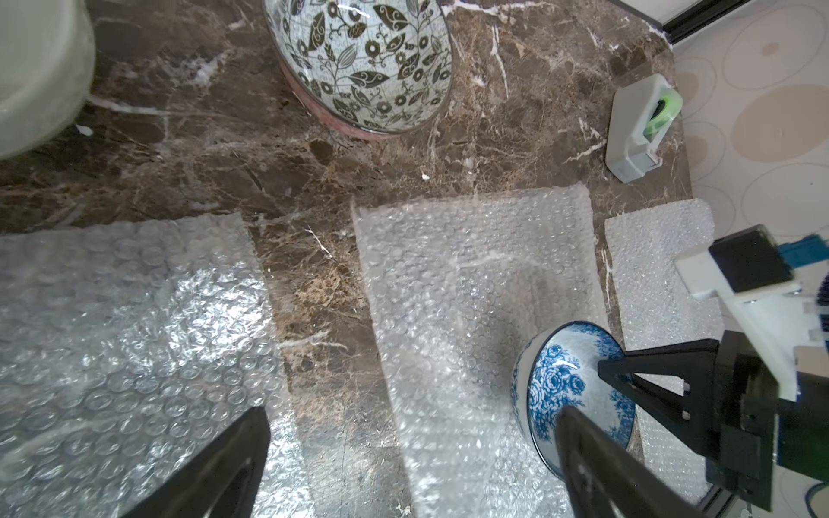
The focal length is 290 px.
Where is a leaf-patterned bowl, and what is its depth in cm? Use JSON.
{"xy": [367, 55], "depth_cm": 21.8}
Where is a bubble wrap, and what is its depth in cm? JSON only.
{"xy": [139, 358], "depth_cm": 15.5}
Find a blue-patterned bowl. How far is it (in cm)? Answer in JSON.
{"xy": [554, 373], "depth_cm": 26.0}
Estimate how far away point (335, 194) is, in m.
0.21
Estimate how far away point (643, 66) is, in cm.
44.5
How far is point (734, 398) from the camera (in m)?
0.19
